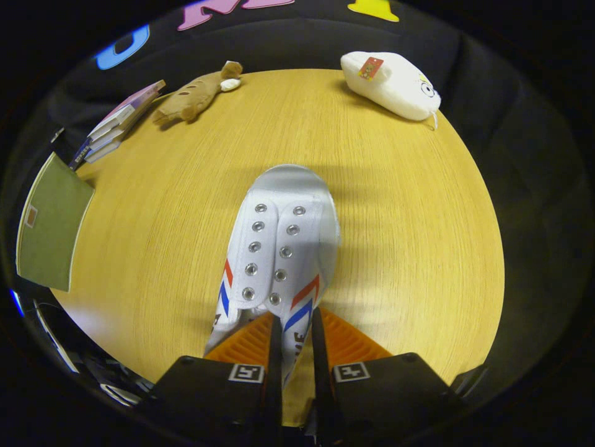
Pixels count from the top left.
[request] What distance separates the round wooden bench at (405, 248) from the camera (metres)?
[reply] 0.181 metres.
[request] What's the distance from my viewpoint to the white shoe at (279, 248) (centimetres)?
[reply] 14.1 centimetres.
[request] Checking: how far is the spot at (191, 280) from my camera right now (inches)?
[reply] 7.3 inches.
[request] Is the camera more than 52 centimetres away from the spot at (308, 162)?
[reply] No.
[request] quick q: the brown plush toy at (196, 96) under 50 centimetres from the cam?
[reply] Yes.
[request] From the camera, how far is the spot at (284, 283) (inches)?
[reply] 5.1 inches.
